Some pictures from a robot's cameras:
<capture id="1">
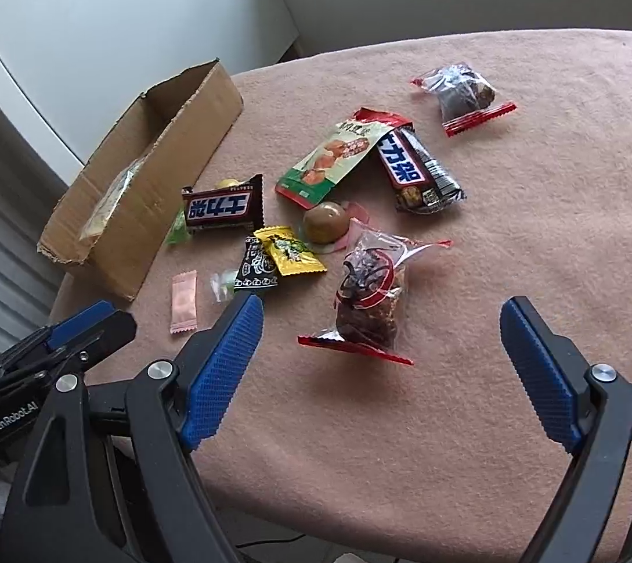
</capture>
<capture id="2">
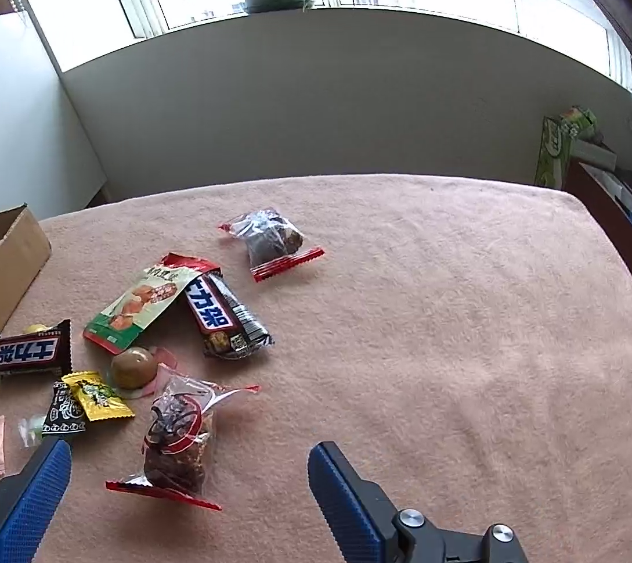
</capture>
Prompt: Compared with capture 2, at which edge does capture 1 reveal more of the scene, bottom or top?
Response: Bottom.

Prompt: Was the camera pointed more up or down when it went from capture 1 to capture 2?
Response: Up.

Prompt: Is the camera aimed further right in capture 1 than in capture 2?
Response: No.

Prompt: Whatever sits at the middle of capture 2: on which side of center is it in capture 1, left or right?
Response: Right.

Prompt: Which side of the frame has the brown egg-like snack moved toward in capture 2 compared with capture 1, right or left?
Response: Left.

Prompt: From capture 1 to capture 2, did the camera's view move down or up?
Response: Up.

